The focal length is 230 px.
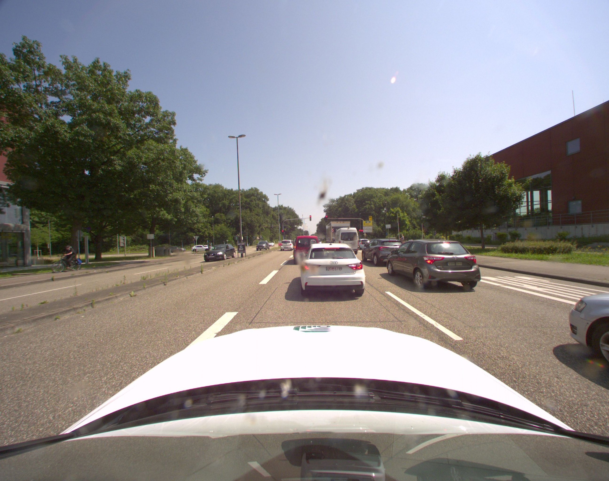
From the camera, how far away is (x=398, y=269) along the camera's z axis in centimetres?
886

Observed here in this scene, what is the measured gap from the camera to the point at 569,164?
73.4ft

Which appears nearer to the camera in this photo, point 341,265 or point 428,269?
point 341,265

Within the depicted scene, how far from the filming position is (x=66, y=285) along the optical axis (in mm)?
10102

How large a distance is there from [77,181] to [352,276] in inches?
829

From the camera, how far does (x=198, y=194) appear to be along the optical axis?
120ft

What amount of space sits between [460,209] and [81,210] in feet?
99.0

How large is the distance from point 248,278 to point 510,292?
27.7 feet

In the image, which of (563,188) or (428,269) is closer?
(428,269)

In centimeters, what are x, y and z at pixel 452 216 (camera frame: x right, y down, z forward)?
(1431, -222, 2268)

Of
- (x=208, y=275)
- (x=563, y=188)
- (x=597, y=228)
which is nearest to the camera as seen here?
(x=208, y=275)

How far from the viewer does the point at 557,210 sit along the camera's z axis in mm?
23585

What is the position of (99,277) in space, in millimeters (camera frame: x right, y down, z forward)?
(-11819, 2118, 12850)

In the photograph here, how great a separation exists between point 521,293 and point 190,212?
134ft

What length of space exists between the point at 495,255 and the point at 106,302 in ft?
64.5

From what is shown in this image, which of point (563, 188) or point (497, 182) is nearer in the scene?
point (497, 182)

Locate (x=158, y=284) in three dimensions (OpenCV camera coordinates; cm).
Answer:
(-497, 147, 754)

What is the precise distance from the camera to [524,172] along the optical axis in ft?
89.2

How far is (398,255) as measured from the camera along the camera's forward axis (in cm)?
854

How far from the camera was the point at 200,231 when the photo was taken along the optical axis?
78.2m

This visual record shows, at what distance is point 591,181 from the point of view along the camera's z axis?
2068 cm

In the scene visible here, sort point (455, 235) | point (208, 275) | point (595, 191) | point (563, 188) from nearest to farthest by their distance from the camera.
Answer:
point (208, 275)
point (595, 191)
point (563, 188)
point (455, 235)

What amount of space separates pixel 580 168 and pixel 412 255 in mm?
27385
